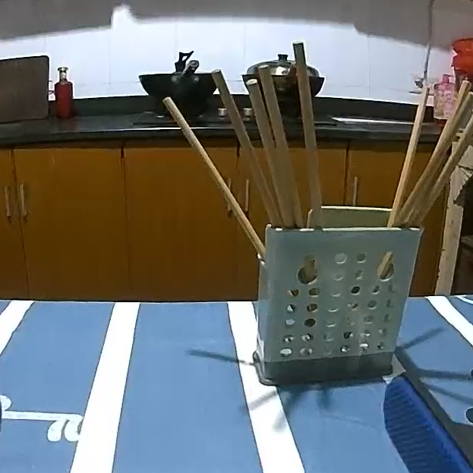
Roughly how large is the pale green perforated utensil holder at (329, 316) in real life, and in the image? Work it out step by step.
Actual size ~ 15.6 cm
Opposite edges: (333, 380), (342, 206)
Size in pixels = sqrt((342 - 333)**2 + (380 - 206)**2) = 174 px
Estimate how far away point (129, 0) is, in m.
1.826
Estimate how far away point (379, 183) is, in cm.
153.6
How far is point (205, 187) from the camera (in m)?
1.531
